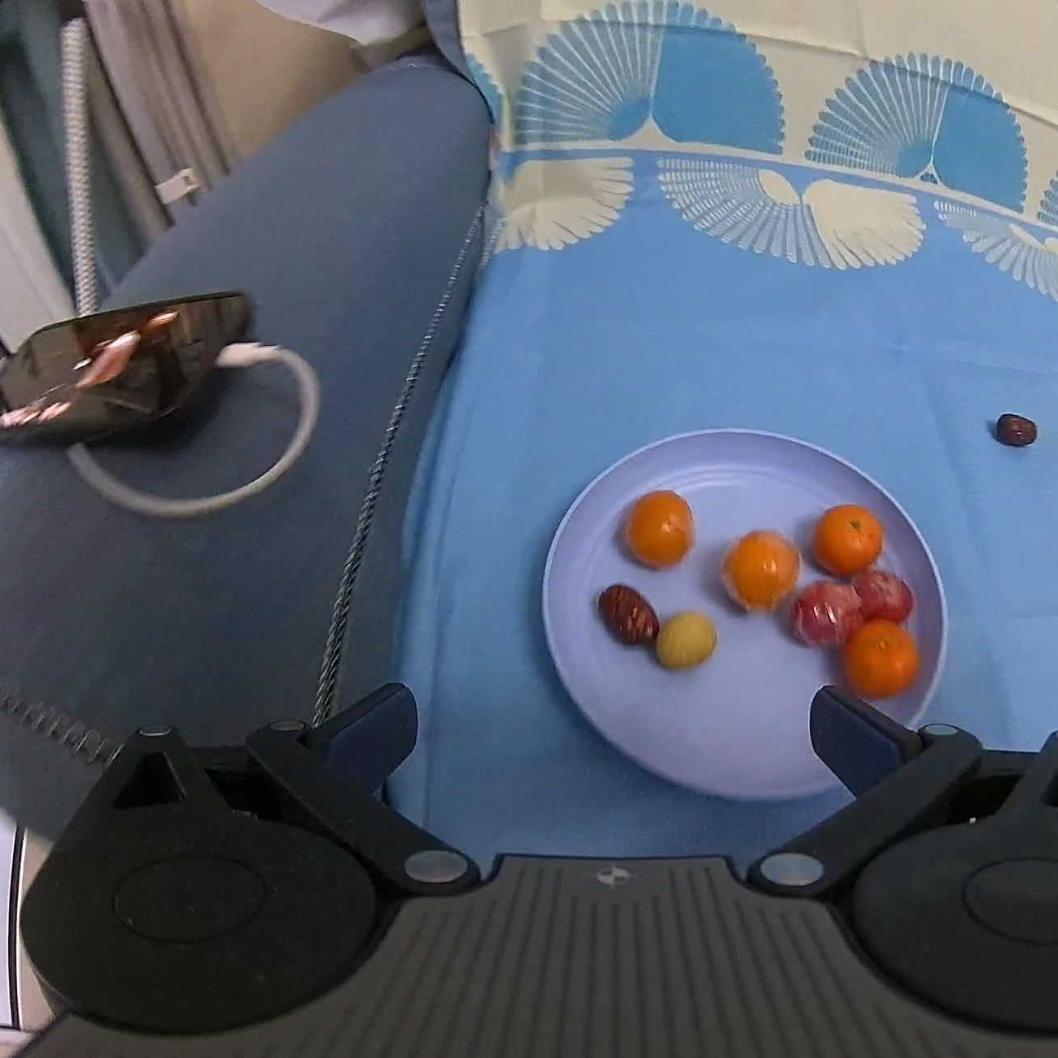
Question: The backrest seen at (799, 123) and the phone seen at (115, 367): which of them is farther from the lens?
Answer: I think the backrest.

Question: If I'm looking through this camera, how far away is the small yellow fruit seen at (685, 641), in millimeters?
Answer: Roughly 271 millimeters.

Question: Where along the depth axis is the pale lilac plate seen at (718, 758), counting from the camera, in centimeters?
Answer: 25.9 centimeters.

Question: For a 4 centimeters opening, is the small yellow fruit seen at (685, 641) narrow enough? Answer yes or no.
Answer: Yes

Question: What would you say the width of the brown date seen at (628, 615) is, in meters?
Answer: I'd estimate 0.023 meters.

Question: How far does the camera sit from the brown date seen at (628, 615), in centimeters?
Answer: 28.1 centimeters.

